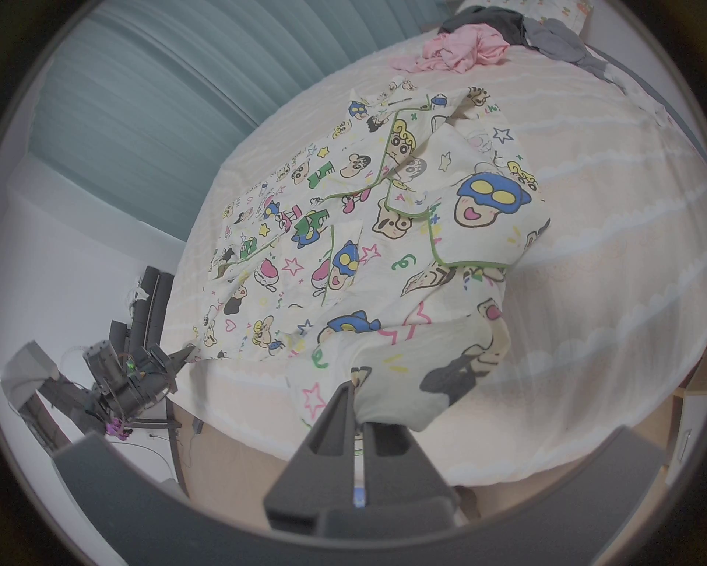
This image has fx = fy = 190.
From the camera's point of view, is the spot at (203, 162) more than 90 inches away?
No.

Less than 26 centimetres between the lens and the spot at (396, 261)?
Yes.

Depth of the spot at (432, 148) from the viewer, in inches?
About 7.0 inches.

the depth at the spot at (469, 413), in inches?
About 4.2 inches.

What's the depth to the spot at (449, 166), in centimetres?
About 15.6 centimetres.

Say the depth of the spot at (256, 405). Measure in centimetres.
About 20.4 centimetres.

